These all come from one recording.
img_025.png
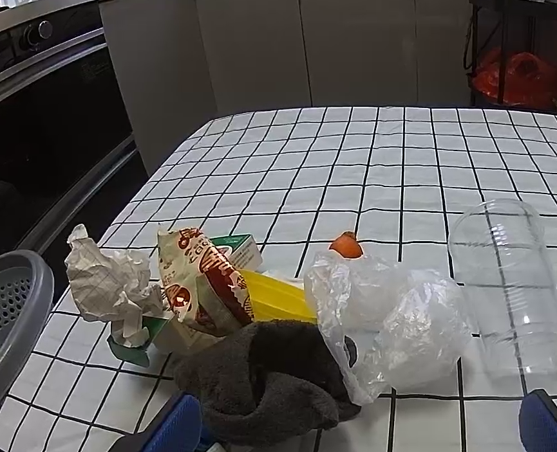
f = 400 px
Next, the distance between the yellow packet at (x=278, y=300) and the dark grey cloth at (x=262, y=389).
9.5 cm
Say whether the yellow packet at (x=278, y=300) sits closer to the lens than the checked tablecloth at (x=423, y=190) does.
yes
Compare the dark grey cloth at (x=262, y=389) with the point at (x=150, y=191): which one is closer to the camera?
the dark grey cloth at (x=262, y=389)
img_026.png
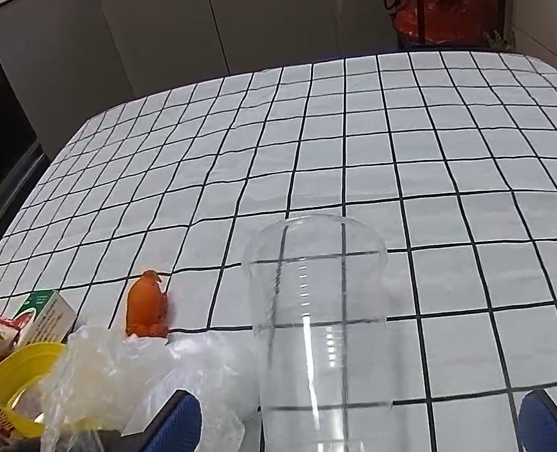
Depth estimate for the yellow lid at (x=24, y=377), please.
19.2 cm
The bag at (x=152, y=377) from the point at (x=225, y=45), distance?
119.0 cm
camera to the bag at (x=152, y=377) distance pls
15.1 cm
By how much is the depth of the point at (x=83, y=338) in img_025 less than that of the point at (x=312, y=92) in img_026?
12.1 cm
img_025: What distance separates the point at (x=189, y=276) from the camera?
21.7 cm
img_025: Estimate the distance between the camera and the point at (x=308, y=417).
16.1 cm
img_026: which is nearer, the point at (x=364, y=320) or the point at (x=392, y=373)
the point at (x=392, y=373)
